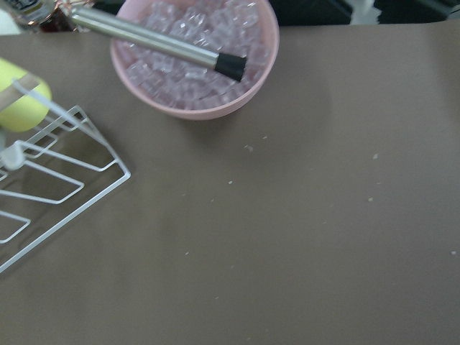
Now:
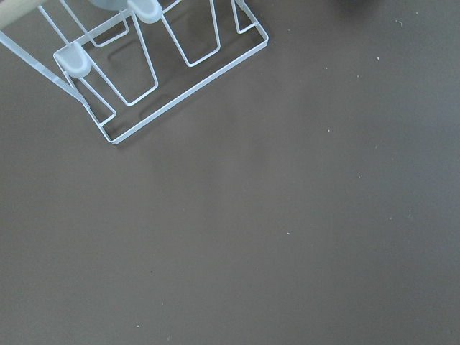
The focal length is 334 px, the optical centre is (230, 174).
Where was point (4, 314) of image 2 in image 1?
out of view
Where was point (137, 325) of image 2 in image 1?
out of view
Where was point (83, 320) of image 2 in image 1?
out of view
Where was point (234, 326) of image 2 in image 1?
out of view
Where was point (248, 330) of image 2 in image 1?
out of view
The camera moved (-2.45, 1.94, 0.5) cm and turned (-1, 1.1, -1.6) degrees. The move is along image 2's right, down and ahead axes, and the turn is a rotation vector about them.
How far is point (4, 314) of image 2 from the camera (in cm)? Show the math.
In image 1: out of view, so can't triangulate
Depth by eye ≈ 38.2 cm
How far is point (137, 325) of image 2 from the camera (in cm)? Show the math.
In image 1: out of view, so can't triangulate
Depth by eye ≈ 38.1 cm
